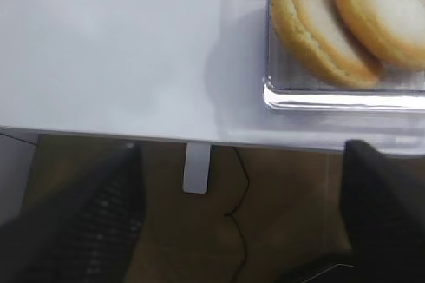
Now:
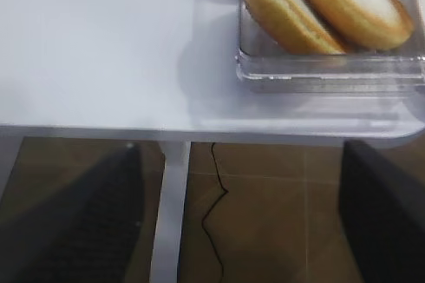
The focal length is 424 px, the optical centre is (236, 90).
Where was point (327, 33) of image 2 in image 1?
[358, 60]
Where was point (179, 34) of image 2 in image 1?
[206, 33]
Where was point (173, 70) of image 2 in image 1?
[201, 76]
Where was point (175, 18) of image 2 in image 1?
[202, 15]
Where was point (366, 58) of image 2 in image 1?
[395, 92]
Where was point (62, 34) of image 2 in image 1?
[91, 32]
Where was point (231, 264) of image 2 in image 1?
[258, 179]
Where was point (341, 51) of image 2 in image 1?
[371, 79]
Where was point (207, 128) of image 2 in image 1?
[235, 140]
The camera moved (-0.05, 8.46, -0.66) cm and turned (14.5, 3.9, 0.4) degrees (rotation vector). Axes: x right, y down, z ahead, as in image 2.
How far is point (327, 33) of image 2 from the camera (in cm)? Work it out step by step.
Same point in image 1: (358, 60)
Lens distortion: small
With the camera's turn undone = (358, 60) rotated by (-14.5, -3.9, -0.4) degrees = (329, 167)
Parallax in y = 167 − 33 = 134 px
Pixels from centre = 167 − 90 = 77 px
Depth = (focal length × move down − pixels from centre × move ahead) ÷ parallax = (424 × 8.46 − 77 × (-0.66)) ÷ 134 = (3587.04 − (-50.82)) ÷ 134 = 3637.86 ÷ 134 = 27.1 cm
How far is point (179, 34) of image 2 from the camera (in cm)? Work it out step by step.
Same point in image 1: (206, 33)
Lens distortion: small
With the camera's turn undone = (206, 33) rotated by (-14.5, -3.9, -0.4) degrees = (177, 141)
Parallax in y = 141 − 34 = 107 px
Pixels from centre = 141 − 90 = 51 px
Depth = (focal length × move down − pixels from centre × move ahead) ÷ parallax = (424 × 8.46 − 51 × (-0.66)) ÷ 107 = (3587.04 − (-33.66)) ÷ 107 = 3620.7 ÷ 107 = 33.8 cm
